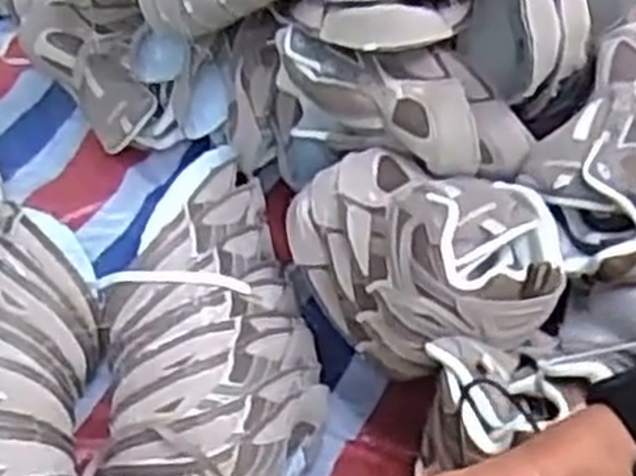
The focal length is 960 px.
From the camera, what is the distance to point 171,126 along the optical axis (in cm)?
109.5

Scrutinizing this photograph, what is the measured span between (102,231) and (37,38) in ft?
0.748

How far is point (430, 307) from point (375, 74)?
0.718ft

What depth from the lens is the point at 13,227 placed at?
897 millimetres

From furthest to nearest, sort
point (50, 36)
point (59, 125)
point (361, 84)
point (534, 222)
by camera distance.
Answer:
point (59, 125)
point (50, 36)
point (361, 84)
point (534, 222)

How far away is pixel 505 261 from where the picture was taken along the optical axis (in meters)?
0.750

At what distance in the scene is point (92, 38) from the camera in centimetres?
105.7

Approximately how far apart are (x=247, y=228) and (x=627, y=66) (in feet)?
1.206

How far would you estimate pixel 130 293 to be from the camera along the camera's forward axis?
2.766ft

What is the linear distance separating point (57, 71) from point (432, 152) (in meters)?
0.506

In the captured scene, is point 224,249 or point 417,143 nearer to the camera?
point 417,143

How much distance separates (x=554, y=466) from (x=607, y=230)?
0.402m

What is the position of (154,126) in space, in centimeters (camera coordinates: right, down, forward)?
(-18.7, -12.7, 108.6)

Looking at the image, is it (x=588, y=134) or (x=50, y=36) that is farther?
(x=50, y=36)

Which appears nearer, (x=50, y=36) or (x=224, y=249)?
(x=224, y=249)

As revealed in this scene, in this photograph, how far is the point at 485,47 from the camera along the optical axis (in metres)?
0.922

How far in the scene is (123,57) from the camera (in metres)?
1.036

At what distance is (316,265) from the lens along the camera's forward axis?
869 mm

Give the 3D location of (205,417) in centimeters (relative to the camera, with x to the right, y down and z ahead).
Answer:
(-8.7, 13.9, 74.1)

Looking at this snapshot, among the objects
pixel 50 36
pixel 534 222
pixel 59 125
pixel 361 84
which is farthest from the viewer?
pixel 59 125

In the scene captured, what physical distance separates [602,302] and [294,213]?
0.910ft

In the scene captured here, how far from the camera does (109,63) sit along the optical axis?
103.9cm

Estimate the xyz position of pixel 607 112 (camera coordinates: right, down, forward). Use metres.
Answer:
(0.228, -0.100, 0.778)
